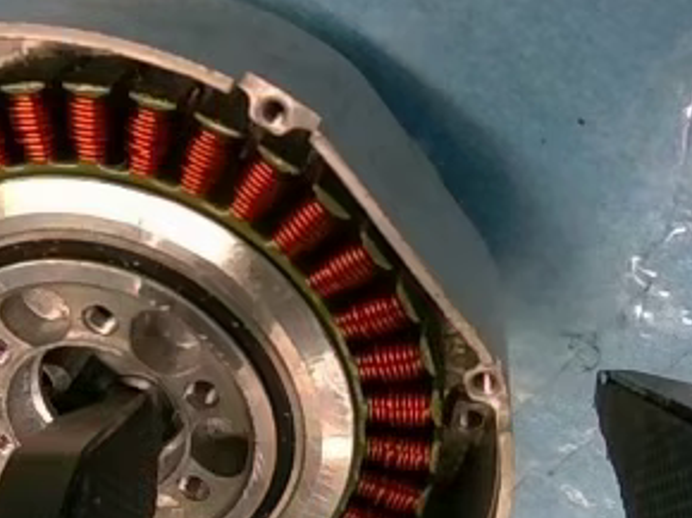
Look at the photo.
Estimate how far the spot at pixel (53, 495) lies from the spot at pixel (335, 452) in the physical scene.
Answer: approximately 3.8 centimetres
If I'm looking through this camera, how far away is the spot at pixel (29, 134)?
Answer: approximately 9.4 centimetres
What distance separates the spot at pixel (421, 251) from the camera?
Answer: approximately 9.1 centimetres
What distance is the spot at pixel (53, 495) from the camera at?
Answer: approximately 7.6 centimetres
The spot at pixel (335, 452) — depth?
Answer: approximately 10.6 centimetres
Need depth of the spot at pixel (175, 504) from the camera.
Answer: approximately 11.4 centimetres
